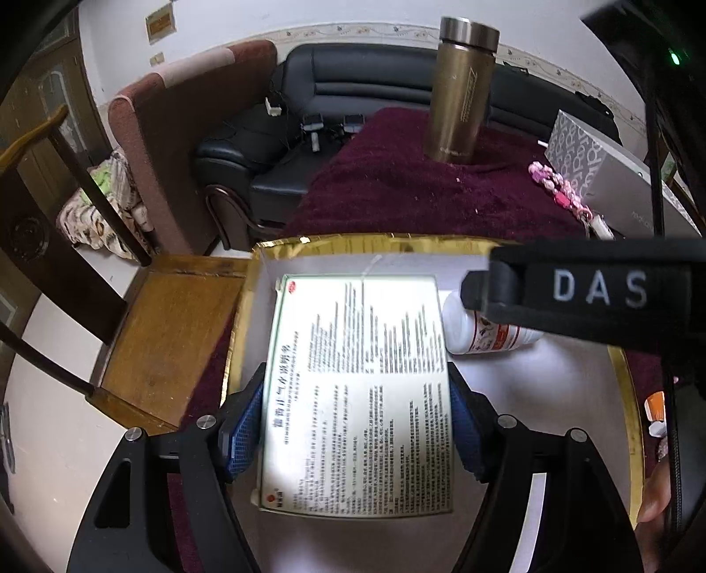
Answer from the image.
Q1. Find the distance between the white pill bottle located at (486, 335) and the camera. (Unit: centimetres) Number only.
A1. 12.6

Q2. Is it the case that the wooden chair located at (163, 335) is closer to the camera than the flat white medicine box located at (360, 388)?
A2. nope

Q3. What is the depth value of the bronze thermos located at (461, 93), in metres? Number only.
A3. 0.212

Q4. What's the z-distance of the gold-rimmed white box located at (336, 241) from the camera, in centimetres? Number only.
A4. 14.0

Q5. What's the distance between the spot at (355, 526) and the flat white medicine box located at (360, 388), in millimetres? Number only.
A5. 83

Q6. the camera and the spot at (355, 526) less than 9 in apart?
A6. yep

